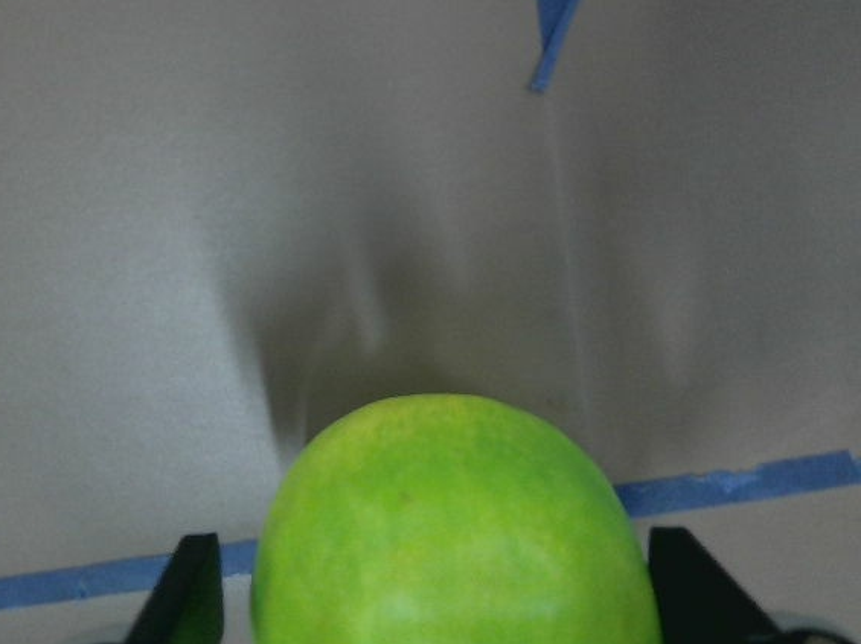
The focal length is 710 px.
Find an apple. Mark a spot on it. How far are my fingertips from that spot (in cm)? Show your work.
Where the fingertips would meet: at (429, 549), depth ≈ 16.0 cm
Apple: at (442, 527), depth ≈ 13.0 cm
Forward = object depth − fingertip depth = 13.0 − 16.0 = -3.0 cm
Right of the fingertips ≈ 0.0 cm
Down from the fingertips ≈ -1.5 cm
Distance = √(forward² + right² + down²) = √((-3.0)² + 0.0² + (-1.5)²) = 3.4 cm
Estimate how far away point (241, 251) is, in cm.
15.7
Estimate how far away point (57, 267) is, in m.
0.160
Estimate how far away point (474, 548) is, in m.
0.128
